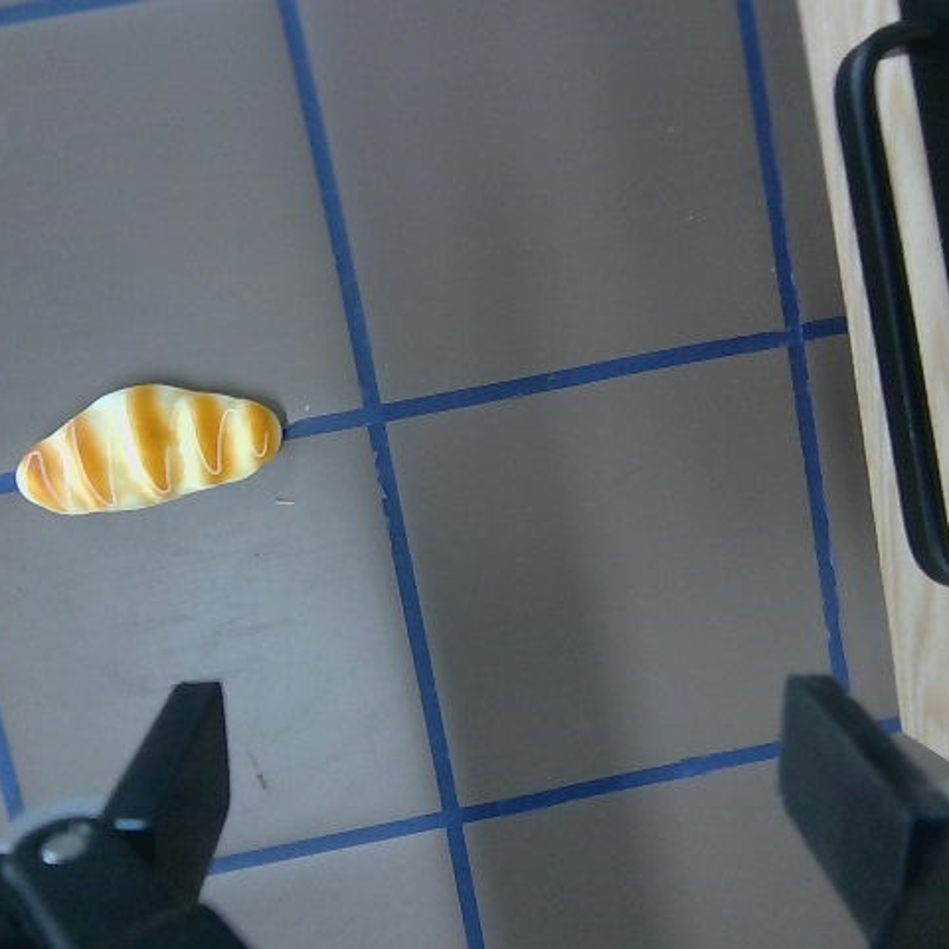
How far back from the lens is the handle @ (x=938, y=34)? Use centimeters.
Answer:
approximately 29.6 cm
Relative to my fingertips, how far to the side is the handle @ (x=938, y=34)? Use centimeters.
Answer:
14.6 cm to the right
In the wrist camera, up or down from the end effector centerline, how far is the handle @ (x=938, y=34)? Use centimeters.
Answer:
14.7 cm up
